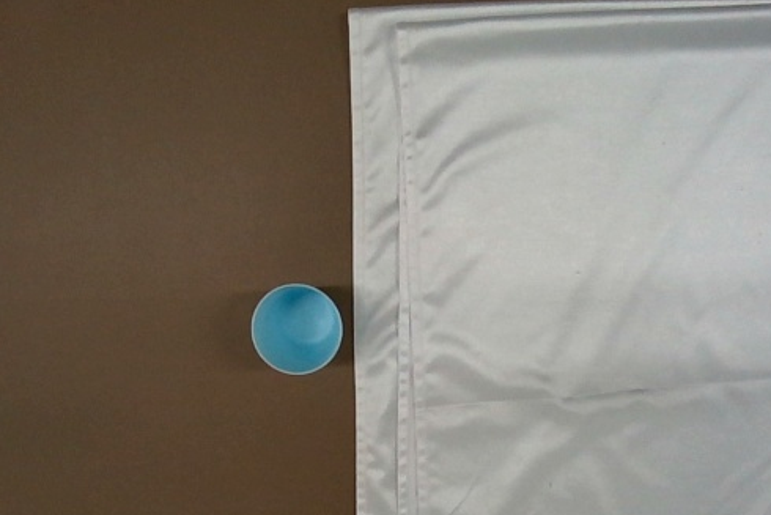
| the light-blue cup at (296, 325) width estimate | 8.5 centimetres |
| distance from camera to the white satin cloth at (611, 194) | 57.3 centimetres |
